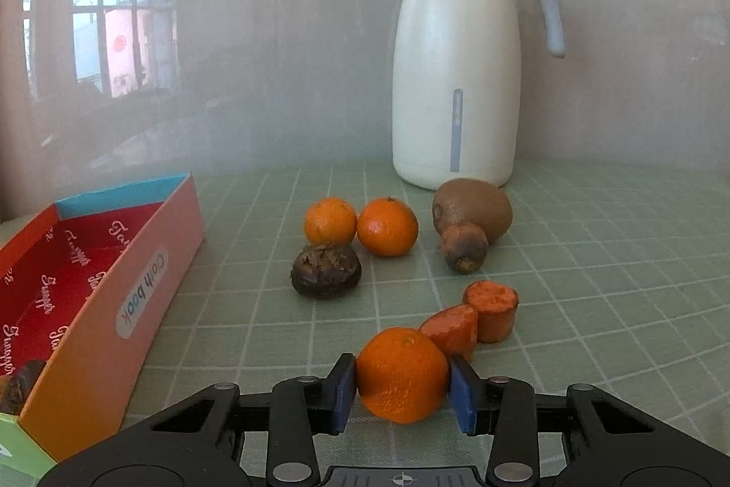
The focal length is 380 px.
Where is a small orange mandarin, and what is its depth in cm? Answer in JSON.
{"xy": [402, 381], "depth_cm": 12.6}
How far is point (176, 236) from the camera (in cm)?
23.1
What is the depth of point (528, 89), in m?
0.424
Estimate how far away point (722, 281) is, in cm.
23.6
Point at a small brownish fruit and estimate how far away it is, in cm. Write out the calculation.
Pixel: (464, 247)
Edges: (465, 222), (465, 274)
Size in the image = 274 - 222 = 52 px
Real size: about 3.3 cm
Depth = focal length * real size / size in the image = 380 * 3.3 / 52 = 24.1 cm
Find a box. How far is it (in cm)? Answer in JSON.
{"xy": [101, 298], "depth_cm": 13.6}
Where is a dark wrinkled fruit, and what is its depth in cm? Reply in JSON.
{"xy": [325, 270], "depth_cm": 21.6}
